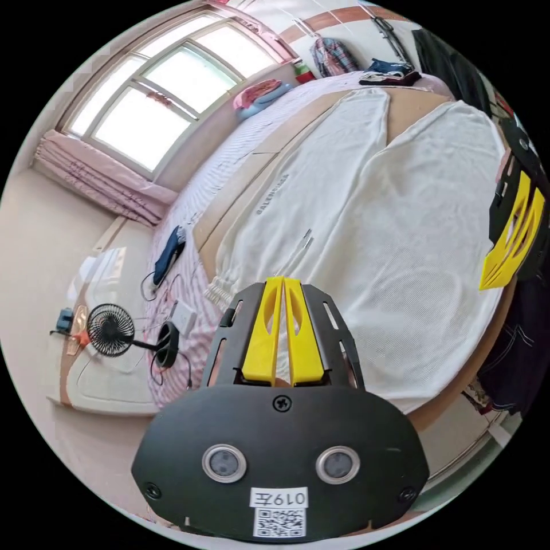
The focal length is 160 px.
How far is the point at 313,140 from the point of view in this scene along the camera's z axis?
489mm

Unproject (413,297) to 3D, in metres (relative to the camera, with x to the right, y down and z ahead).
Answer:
(0.215, 0.029, 0.199)

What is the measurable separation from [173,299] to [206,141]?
258.4 cm

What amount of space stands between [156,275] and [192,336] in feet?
2.48

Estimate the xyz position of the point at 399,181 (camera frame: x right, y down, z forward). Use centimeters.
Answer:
(26.5, -21.1, 25.3)

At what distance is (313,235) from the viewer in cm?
34.4

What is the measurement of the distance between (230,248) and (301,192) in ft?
0.90

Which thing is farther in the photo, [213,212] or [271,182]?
[213,212]

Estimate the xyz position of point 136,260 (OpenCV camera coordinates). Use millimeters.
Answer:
(-1532, -190, 1359)

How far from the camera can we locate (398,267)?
0.23 metres

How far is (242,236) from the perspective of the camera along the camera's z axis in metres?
0.48

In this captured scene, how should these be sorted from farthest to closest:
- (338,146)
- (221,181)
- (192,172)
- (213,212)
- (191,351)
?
(192,172)
(221,181)
(213,212)
(191,351)
(338,146)

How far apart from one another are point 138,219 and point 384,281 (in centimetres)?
286.7

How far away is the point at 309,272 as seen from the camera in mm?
306

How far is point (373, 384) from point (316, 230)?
0.31m

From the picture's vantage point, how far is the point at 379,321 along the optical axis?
0.21 m

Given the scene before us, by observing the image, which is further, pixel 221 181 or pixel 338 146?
pixel 221 181

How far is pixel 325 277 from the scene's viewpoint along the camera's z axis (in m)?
0.28

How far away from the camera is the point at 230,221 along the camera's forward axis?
626 millimetres

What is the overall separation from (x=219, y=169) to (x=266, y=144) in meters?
0.68

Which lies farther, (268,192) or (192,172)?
(192,172)

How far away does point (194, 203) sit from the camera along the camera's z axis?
4.016 ft

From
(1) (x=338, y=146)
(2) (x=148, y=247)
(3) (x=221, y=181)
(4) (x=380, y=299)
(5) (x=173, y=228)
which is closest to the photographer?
(4) (x=380, y=299)
